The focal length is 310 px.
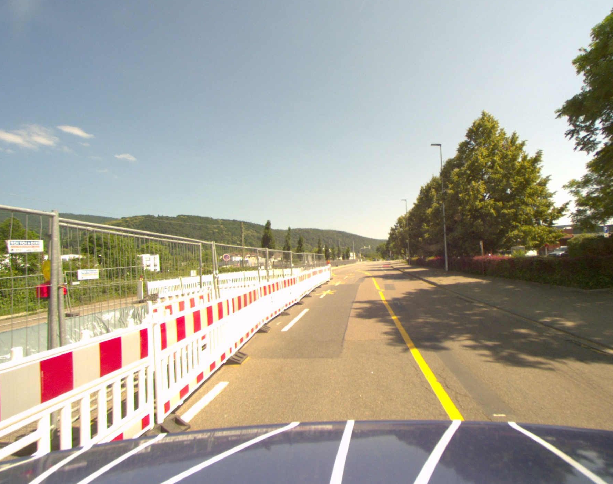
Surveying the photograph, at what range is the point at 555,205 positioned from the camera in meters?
20.6

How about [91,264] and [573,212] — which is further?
[573,212]

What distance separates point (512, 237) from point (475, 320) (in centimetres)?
1446

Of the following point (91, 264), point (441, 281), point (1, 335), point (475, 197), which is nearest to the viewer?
point (91, 264)

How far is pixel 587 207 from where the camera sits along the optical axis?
25.4 metres

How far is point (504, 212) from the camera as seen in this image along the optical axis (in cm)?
1846

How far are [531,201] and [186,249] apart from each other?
22.0 meters

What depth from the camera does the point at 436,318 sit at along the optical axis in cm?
790

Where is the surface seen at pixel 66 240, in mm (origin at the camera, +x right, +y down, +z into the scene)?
(-2120, 1, 3188)

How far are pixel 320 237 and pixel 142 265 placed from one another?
5811cm

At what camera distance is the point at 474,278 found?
16.7m

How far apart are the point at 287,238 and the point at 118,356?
39.2 m

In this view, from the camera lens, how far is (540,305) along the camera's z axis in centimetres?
826

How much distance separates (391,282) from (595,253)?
444 inches

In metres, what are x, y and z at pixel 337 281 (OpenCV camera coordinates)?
(2.36, 2.89, 22.13)

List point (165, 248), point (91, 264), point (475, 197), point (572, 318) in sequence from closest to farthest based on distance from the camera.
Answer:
1. point (91, 264)
2. point (165, 248)
3. point (572, 318)
4. point (475, 197)

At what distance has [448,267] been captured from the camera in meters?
23.8

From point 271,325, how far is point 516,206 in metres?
18.7

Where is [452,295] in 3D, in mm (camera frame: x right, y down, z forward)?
(6123, 2230, 12193)

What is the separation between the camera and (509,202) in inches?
799

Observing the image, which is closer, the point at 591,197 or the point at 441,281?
the point at 441,281

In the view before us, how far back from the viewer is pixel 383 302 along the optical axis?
36.8 feet

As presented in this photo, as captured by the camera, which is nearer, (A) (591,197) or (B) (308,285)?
(B) (308,285)
